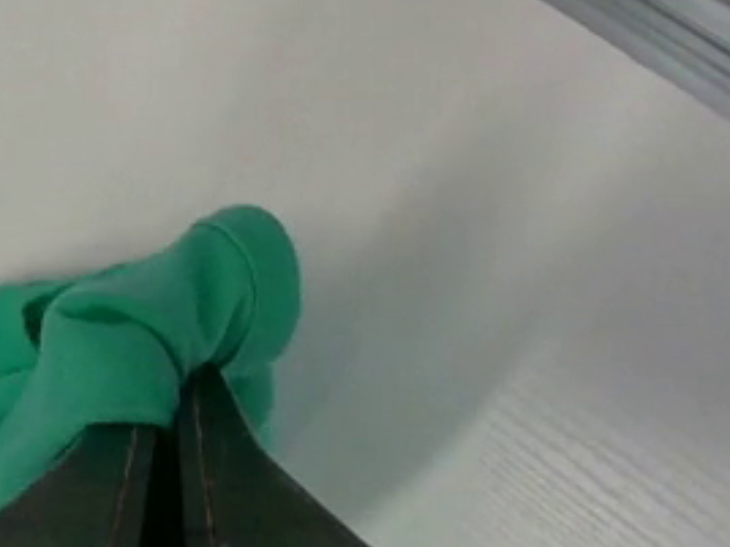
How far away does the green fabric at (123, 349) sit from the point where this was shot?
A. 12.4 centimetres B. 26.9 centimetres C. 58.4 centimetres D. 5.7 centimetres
A
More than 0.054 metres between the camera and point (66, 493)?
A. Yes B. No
A
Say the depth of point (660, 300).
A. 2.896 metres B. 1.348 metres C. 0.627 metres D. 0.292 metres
D
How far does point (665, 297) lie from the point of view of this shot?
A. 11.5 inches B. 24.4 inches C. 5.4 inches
A
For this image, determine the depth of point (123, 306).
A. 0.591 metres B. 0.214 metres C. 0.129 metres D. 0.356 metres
C
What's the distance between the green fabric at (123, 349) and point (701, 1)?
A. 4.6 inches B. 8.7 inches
B
